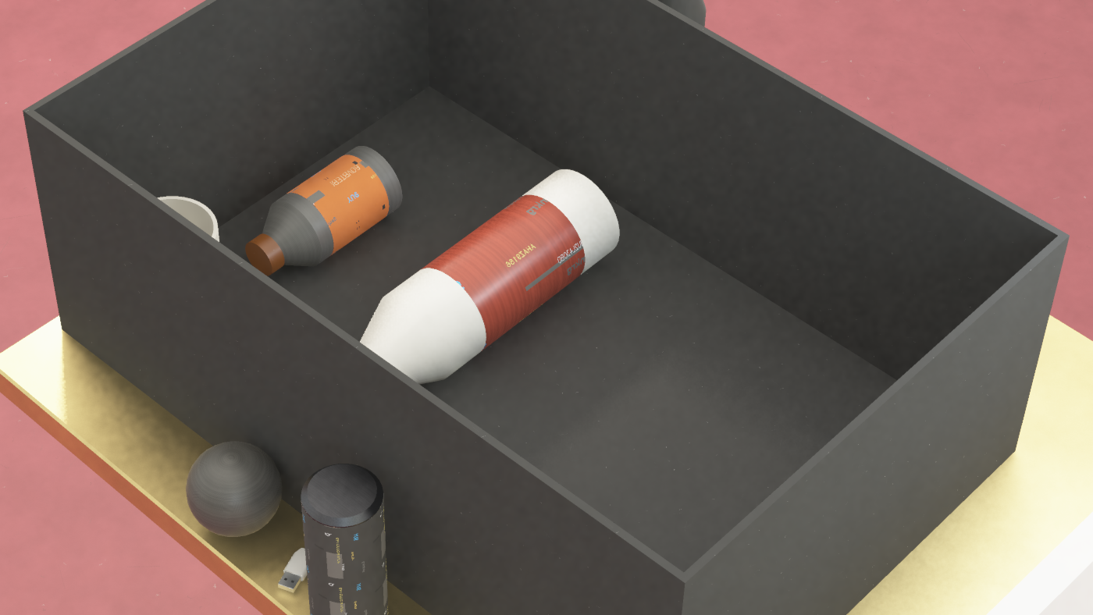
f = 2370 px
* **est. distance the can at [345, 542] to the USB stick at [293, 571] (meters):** 0.13
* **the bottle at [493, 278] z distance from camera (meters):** 1.75
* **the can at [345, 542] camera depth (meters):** 1.52
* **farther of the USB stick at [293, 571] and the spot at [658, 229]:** spot at [658, 229]
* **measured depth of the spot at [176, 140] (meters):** 1.78
